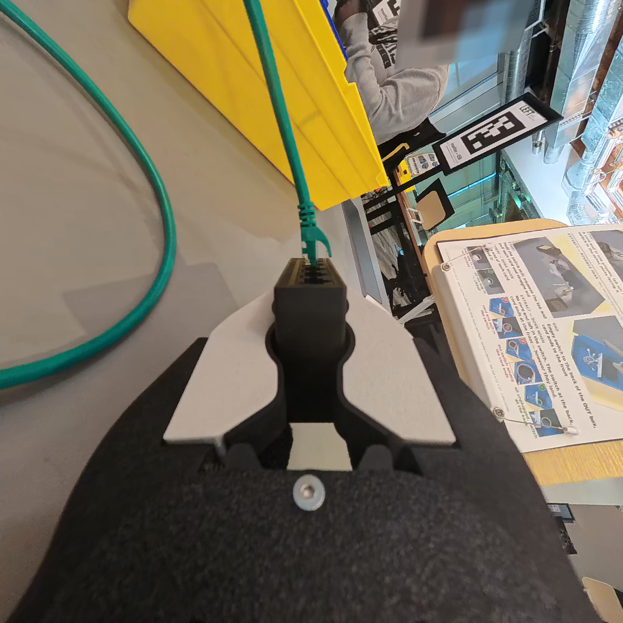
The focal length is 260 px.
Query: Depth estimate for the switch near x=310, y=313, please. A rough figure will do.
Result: 9 centimeters
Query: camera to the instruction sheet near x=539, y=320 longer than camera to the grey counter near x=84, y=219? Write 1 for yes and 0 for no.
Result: 1
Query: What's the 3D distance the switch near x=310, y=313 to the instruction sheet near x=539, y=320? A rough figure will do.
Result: 39 centimeters
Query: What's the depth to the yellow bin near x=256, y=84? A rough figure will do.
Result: 22 centimeters
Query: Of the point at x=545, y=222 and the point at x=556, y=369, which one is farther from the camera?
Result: the point at x=545, y=222
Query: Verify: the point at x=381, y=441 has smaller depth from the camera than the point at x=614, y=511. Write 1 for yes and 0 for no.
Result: 1
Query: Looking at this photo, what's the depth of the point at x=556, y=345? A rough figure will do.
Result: 33 centimeters
